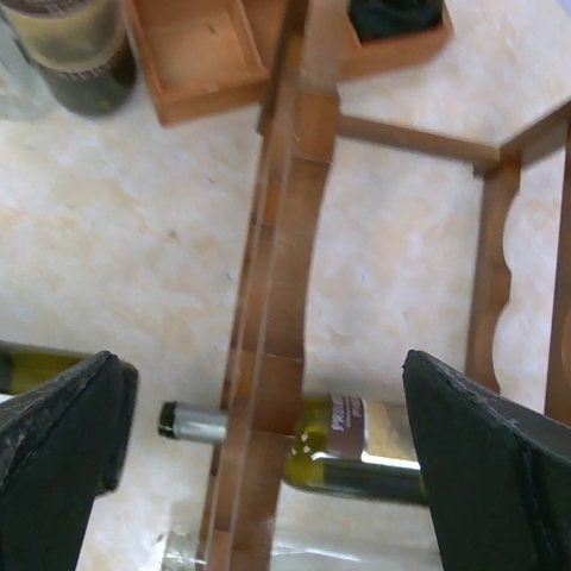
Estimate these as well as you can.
<question>If x-coordinates increased from the right edge toward the left edge, would the wine bottle at (351, 460) have a higher x-coordinate than the dark green bottle at (70, 30)?</question>
<answer>no</answer>
<question>Trimming a strip off just one side edge, which side, right or left, would you crop to cut out the dark green bottle at (70, 30) but keep the wine bottle at (351, 460)?</question>
<answer>left</answer>
